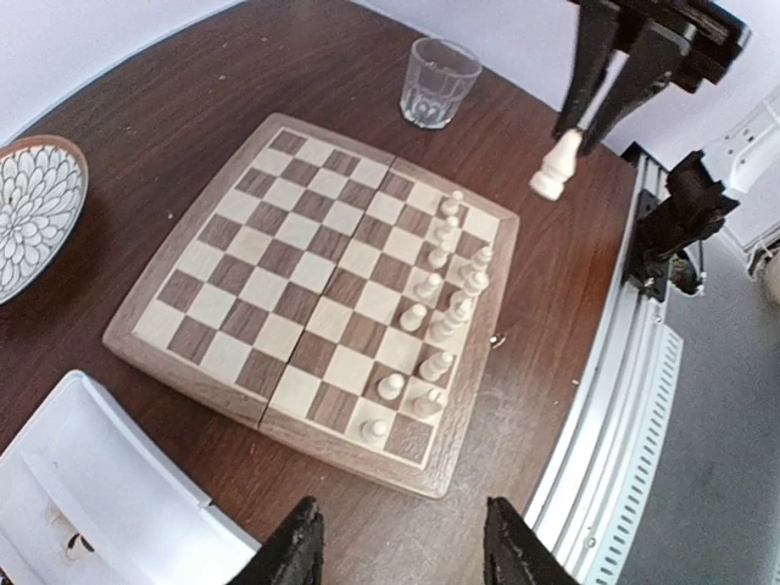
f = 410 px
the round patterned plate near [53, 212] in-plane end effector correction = Left 34.7cm, up 4.6cm.
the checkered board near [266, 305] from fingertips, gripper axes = Left 10.6cm, down 3.9cm, forward 21.1cm.
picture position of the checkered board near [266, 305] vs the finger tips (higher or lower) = Higher.
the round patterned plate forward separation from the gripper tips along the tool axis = 24.2cm.
